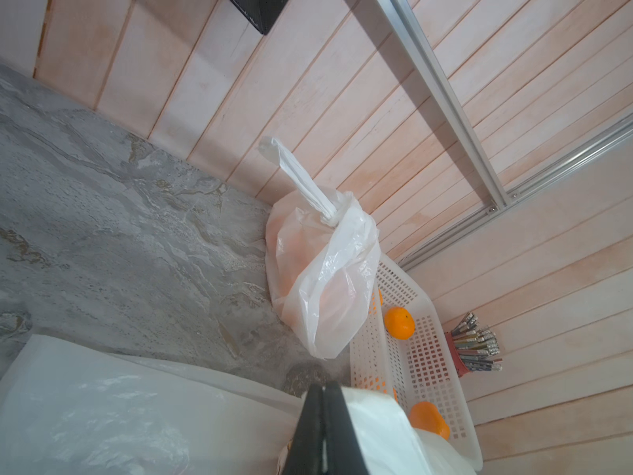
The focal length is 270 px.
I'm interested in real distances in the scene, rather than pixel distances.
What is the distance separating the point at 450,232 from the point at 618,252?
0.349 meters

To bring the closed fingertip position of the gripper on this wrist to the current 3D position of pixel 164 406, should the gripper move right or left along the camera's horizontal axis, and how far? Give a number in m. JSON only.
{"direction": "left", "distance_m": 0.151}

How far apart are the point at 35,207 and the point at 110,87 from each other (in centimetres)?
19.0

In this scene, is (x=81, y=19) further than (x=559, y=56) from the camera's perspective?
No

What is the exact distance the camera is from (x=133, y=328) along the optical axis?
0.282m

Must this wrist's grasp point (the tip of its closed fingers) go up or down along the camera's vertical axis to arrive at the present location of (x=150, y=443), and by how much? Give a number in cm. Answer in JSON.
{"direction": "down", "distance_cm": 12.0}

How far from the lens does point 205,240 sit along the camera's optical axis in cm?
40.2

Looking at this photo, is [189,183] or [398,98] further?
[398,98]

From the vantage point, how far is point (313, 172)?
0.571 meters

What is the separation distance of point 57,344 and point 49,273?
65 mm

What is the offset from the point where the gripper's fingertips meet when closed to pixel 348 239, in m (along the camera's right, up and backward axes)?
(0.037, 0.049, -0.244)

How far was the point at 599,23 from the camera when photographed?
44.6 centimetres

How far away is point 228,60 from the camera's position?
387 millimetres

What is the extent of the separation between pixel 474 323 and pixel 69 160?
0.758 metres

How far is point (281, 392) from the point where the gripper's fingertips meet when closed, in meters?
0.301

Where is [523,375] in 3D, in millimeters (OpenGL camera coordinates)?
(482, -300, -588)

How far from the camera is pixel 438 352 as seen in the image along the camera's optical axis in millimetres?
583

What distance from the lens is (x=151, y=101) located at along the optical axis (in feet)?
1.323

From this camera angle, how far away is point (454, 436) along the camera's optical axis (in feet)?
1.537

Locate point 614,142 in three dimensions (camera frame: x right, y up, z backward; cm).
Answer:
(69.6, 20.7, -59.1)

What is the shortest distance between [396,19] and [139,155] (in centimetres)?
40.5

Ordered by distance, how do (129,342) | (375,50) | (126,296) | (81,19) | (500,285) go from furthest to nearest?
(500,285), (375,50), (81,19), (126,296), (129,342)

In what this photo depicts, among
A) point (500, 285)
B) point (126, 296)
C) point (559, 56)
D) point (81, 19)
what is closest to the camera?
point (126, 296)

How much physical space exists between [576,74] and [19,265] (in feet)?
2.881

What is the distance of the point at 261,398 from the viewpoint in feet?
1.081

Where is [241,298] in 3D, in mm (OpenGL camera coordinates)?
(-108, -84, -393)

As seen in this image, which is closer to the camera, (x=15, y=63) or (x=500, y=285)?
(x=15, y=63)
